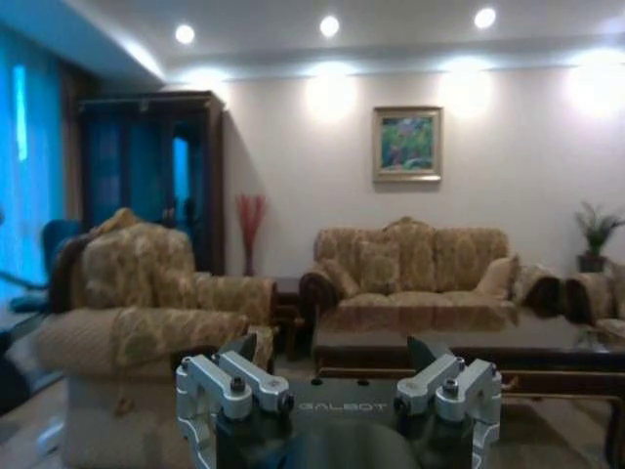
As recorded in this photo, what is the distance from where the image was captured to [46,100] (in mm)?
3302

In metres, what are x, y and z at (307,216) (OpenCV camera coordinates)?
(-0.112, -0.180, 3.768)

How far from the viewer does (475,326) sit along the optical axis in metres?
1.95

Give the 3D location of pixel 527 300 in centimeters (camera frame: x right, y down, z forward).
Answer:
(180.9, 41.2, 268.8)

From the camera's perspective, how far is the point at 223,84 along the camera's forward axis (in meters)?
3.82

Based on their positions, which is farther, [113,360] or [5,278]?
[5,278]

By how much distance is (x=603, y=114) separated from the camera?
3463mm

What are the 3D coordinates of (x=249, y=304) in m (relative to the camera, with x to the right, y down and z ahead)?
(-0.491, 0.372, 2.319)

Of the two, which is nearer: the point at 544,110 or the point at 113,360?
the point at 113,360

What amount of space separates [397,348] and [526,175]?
2883 millimetres

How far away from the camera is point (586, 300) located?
239.2cm

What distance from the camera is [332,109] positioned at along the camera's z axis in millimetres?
3721

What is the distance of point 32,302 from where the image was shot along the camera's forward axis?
2.48m

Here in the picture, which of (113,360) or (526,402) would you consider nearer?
(113,360)

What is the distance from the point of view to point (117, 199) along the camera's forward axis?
3.54 m

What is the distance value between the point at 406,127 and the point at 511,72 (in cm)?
124.3

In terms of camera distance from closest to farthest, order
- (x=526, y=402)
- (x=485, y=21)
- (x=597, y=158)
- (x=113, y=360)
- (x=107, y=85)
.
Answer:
(x=113, y=360) → (x=526, y=402) → (x=485, y=21) → (x=597, y=158) → (x=107, y=85)

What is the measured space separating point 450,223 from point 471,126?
33.72 inches

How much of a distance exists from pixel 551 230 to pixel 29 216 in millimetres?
5571

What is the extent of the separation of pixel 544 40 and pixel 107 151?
4956 mm

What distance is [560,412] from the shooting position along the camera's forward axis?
84.30 inches

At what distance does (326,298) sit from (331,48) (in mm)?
2192

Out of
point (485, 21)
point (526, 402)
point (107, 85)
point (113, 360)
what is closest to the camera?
point (113, 360)
